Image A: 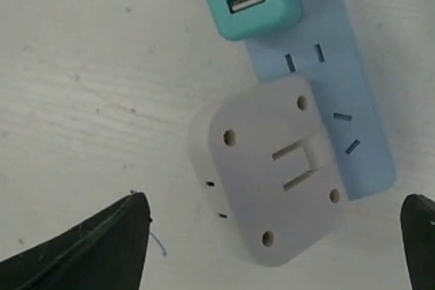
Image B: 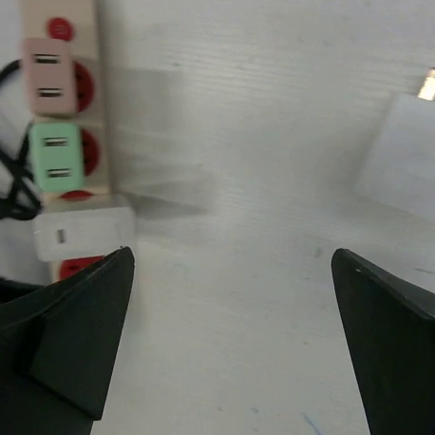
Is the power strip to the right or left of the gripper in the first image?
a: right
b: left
a
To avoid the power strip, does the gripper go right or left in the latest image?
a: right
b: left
a
